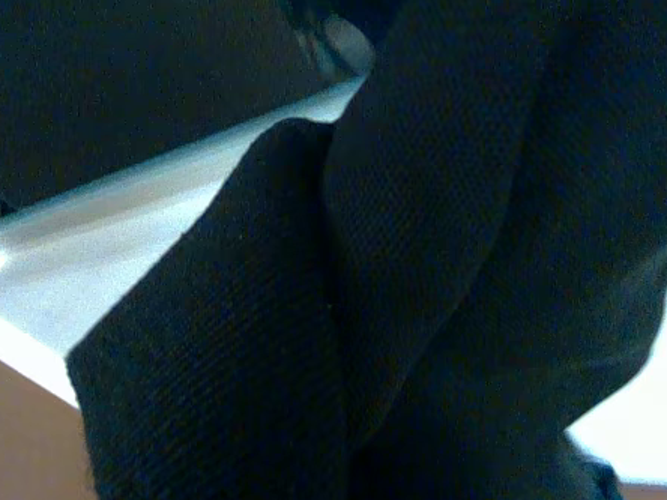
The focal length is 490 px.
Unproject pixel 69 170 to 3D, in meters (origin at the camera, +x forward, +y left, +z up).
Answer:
(0.465, 0.264, 0.080)

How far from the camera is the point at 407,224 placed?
0.221 ft

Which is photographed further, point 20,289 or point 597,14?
point 20,289

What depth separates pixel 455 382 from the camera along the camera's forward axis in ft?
0.279

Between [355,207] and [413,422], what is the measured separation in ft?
0.128

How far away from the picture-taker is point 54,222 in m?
0.359

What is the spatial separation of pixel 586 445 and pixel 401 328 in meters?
0.411

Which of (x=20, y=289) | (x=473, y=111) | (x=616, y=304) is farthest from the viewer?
(x=20, y=289)

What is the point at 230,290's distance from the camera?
2.49 inches

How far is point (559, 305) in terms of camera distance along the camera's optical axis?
82mm

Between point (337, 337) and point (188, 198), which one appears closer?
point (337, 337)

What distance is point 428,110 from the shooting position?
0.067 meters

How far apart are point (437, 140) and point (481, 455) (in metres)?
0.056

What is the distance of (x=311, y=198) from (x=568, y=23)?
0.043m

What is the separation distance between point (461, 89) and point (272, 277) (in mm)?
36

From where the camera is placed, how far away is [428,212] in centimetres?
6.7

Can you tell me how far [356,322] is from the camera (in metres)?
0.069

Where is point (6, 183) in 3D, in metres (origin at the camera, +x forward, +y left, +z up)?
(0.467, 0.332, 0.067)

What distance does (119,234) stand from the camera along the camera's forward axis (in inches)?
13.66

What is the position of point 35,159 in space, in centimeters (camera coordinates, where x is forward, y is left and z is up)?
(45.5, 29.4, 8.9)

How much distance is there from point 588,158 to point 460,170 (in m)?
0.021

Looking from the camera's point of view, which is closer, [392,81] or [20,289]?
[392,81]

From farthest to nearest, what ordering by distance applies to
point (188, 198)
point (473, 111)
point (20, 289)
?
point (20, 289) > point (188, 198) > point (473, 111)
